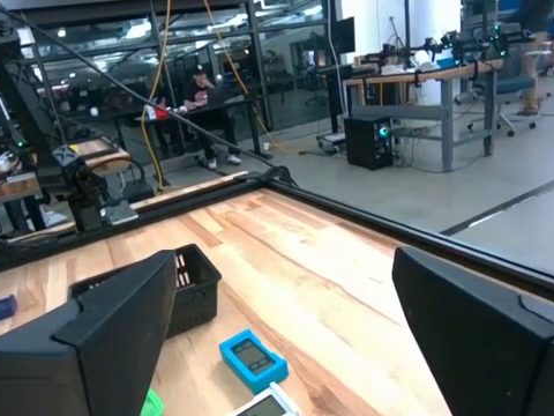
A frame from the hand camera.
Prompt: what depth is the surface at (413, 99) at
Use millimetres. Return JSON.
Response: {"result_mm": 3589}

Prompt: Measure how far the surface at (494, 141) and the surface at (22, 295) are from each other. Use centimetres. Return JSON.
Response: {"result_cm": 434.9}

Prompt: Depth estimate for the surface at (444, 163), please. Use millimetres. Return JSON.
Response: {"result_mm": 3369}

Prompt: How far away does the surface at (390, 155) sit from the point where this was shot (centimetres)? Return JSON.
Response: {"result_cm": 362.6}

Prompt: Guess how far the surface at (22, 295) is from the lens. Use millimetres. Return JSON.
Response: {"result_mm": 537}

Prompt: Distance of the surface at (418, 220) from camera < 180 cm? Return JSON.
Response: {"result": false}

